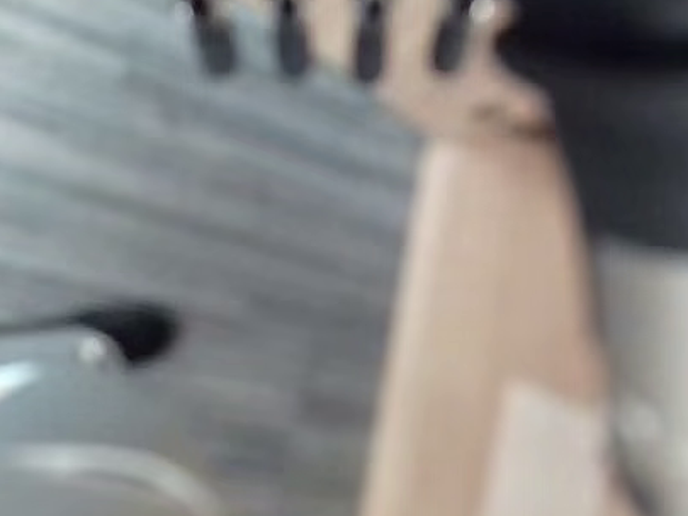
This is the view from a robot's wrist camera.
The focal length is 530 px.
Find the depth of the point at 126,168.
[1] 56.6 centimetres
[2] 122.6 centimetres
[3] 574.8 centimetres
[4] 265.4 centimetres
1
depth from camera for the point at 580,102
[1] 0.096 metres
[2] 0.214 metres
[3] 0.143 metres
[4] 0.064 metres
1
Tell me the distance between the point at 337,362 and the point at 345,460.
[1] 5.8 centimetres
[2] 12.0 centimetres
2
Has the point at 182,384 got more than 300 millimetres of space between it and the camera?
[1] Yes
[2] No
1
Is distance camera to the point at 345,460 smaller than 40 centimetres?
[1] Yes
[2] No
2
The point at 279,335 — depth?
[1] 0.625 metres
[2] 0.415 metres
1
